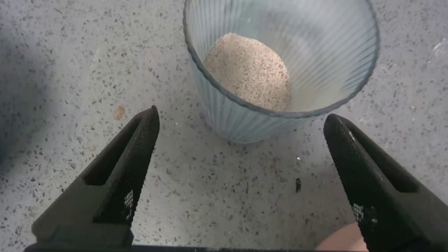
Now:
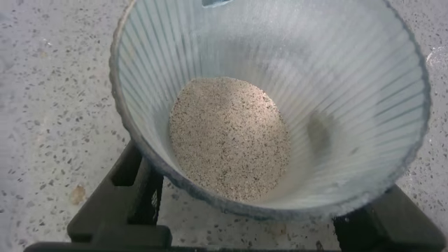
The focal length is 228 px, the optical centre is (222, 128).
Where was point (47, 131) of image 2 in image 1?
[99, 60]
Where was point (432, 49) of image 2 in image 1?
[442, 40]
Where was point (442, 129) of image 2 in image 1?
[426, 112]
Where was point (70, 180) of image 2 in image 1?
[114, 101]
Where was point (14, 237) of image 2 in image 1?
[73, 134]
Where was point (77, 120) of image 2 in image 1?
[122, 55]
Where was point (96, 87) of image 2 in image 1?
[139, 31]
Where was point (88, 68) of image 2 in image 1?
[134, 13]
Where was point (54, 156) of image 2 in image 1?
[103, 81]
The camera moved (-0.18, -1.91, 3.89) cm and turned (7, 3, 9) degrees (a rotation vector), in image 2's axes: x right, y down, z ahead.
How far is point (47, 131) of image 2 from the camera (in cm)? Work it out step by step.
In image 1: (99, 60)
Lens distortion: small
With the camera's turn undone = (99, 60) rotated by (-7, -3, -9) degrees = (79, 109)
Parallax in x = 79 - 47 = 32 px
Pixels from centre = 79 - 222 = -143 px
Depth = (focal length * move right - pixels from centre * move ahead) / parallax = (228 * (-0.18) - (-143) * 3.89) / 32 = (-41.04 - (-556.27)) / 32 = 515.23 / 32 = 16.1 cm
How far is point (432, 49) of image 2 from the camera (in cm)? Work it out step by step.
In image 1: (442, 40)
Lens distortion: small
With the camera's turn undone = (442, 40) rotated by (-7, -3, -9) degrees = (398, 45)
Parallax in x = 398 - 432 = -34 px
Pixels from centre = 398 - 222 = 176 px
Depth = (focal length * move right - pixels from centre * move ahead) / parallax = (228 * (-0.18) - 176 * 3.89) / (-34) = (-41.04 - 684.64) / (-34) = -725.68 / (-34) = 21.3 cm
